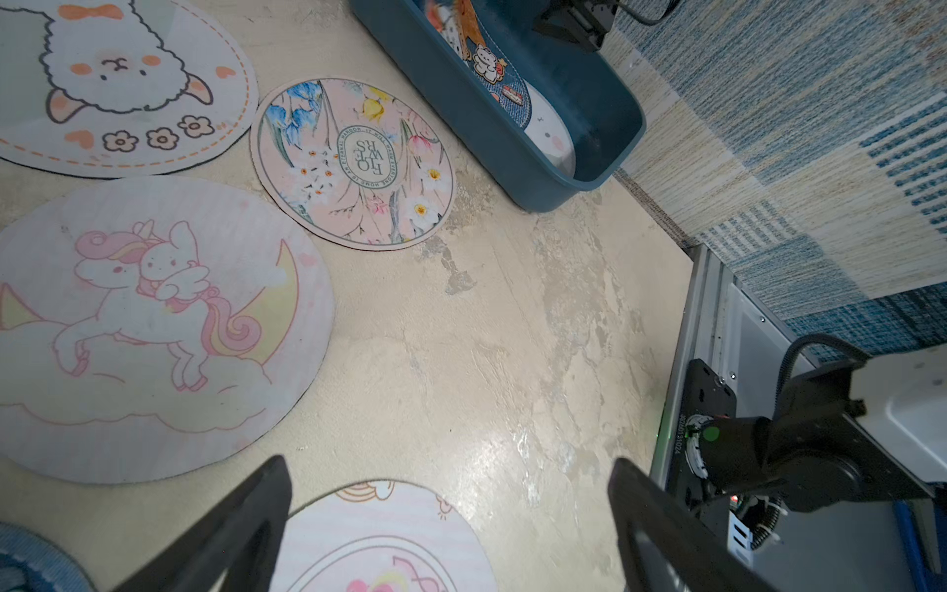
(1) Does the pink unicorn coaster seen at (x=169, y=305) appear on the right-hand side relative to the gripper? (Y/N)
Solution: N
(2) how far forward must the claw go to be level with the pink unicorn coaster seen at (x=169, y=305)
(in mm) Leave out the unit.
Solution: 110
